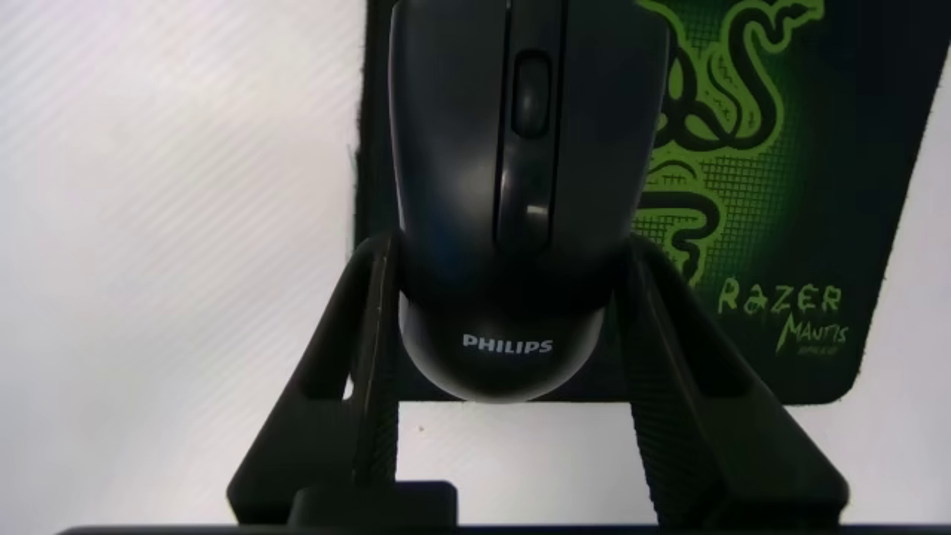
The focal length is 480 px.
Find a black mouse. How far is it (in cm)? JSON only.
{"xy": [529, 76], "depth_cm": 9.1}
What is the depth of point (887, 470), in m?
0.279
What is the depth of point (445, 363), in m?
0.116
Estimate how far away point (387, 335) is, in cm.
9.2
